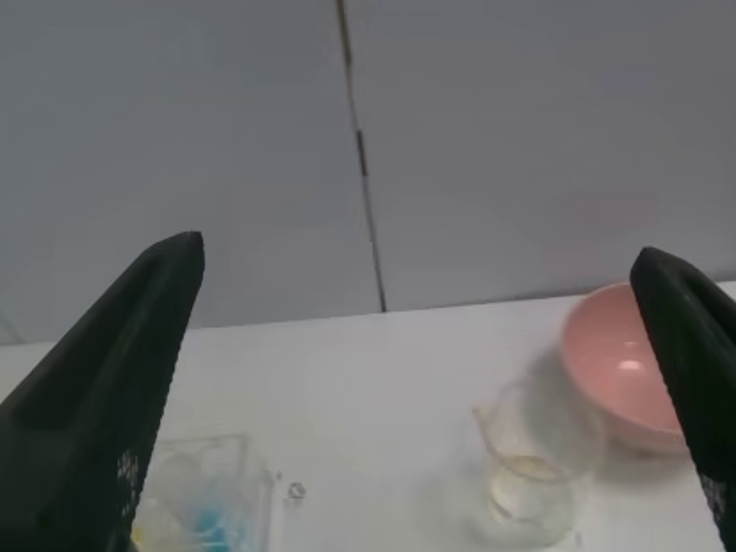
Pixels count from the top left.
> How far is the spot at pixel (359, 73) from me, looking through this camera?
425 millimeters.
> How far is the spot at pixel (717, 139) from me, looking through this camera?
466 millimeters.
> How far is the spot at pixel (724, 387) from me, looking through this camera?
87 millimeters.
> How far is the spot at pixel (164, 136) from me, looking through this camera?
460 millimeters.
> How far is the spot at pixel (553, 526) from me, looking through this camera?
427 millimeters.
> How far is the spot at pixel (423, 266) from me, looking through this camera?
557 millimeters.
